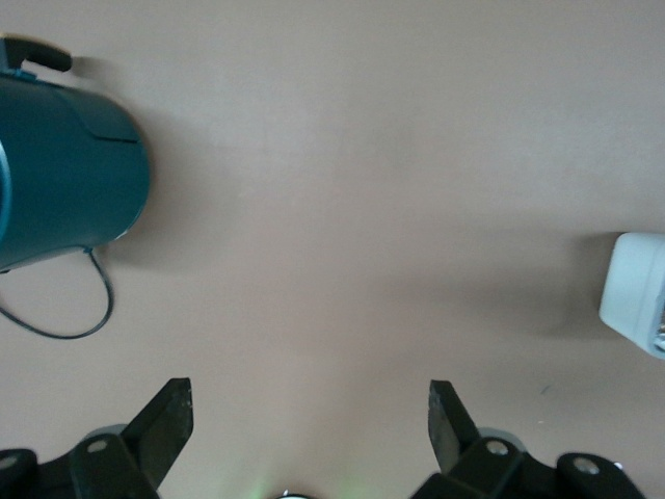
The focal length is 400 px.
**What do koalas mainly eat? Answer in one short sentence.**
Koalas mainly eat eucalyptus leaves.

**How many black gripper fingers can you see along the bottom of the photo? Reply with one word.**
Two

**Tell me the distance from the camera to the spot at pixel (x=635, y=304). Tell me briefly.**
It's about 52.3 cm away.

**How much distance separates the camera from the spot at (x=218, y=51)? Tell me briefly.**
56.3 cm, roughly.

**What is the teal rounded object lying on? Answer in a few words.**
A plain, pale surface

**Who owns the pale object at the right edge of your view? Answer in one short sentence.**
I can't tell who owns it from the photo.

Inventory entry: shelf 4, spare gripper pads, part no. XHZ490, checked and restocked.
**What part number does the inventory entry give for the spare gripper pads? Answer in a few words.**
Part no. XHZ490

